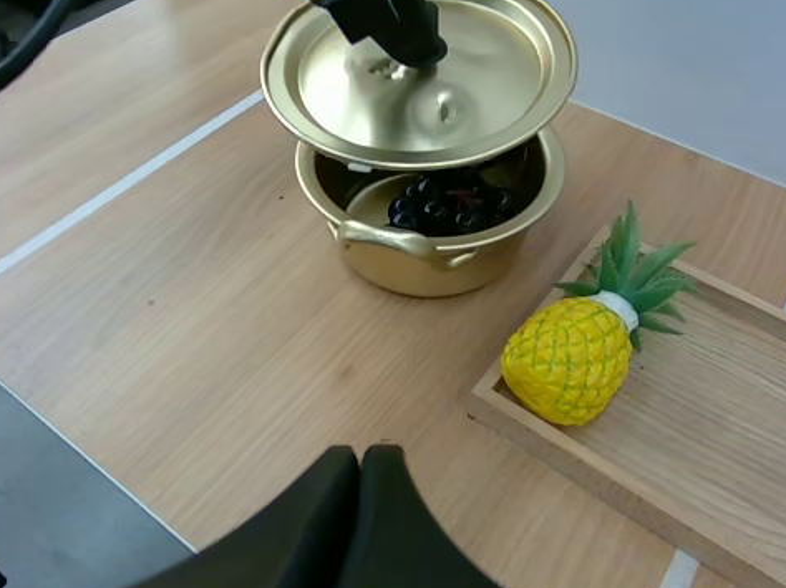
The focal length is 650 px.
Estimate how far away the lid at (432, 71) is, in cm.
35.6
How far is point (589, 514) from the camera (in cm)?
32.7
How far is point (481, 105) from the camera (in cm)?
34.0
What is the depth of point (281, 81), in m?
0.341
